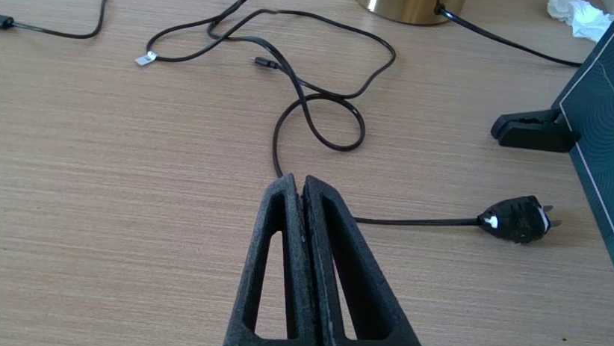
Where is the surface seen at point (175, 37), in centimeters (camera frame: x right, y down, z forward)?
(-12.0, -12.2, 43.4)

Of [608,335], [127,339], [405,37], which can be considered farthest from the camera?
[405,37]

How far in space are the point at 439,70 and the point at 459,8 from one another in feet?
0.304

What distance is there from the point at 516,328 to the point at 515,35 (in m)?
0.325

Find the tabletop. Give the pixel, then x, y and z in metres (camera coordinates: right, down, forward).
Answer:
[4, 250], at (-0.186, 0.047, 0.274)

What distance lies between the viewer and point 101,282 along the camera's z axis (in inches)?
10.65

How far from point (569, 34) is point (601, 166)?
211 mm

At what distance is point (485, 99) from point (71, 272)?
35.9 cm

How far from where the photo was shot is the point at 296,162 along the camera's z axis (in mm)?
357

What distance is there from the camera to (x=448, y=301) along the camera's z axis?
302mm

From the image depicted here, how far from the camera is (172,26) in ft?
1.437

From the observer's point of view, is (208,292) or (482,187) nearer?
(208,292)

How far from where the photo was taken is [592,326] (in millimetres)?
308

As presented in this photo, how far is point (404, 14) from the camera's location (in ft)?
1.609

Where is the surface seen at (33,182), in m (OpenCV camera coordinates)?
(-0.186, 0.006, 0.309)

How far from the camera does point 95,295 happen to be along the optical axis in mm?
265

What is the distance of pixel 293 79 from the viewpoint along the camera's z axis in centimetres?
39.3

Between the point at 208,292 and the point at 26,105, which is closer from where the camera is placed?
the point at 208,292
